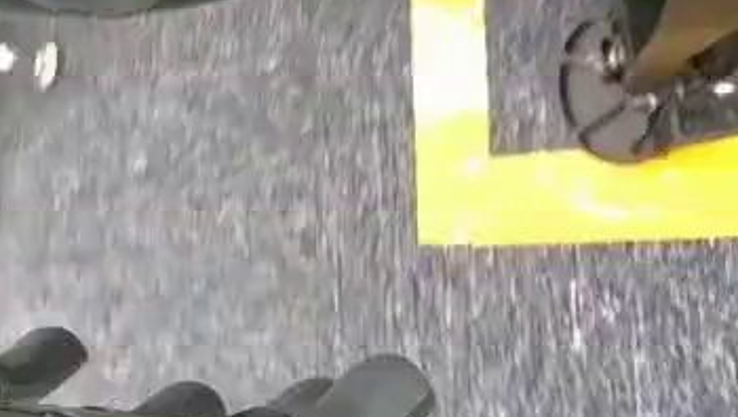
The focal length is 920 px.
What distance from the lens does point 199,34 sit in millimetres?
1006

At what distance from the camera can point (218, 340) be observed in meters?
0.931

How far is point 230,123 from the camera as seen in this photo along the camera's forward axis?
0.957m

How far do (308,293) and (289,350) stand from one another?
0.189 feet

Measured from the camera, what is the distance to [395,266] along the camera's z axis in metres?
0.806

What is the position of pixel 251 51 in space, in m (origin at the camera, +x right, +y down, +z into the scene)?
(-0.124, -0.166, 0.951)

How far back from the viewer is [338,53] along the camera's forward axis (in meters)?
0.873

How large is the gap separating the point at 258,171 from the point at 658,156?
1.298 feet

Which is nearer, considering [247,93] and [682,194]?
[682,194]

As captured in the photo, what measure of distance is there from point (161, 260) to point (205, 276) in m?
0.078

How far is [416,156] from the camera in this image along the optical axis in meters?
0.805

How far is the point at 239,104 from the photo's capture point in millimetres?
954

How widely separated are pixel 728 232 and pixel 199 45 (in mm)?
582

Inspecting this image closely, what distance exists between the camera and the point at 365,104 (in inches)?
33.39

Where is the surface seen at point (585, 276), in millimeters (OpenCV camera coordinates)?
(150, 48, 703)

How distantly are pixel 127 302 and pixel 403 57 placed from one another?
17.35 inches

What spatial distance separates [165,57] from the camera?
1042 millimetres

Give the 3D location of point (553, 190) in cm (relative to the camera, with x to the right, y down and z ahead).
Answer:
(13.3, -1.5, 72.4)

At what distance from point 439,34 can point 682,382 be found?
33.1 centimetres
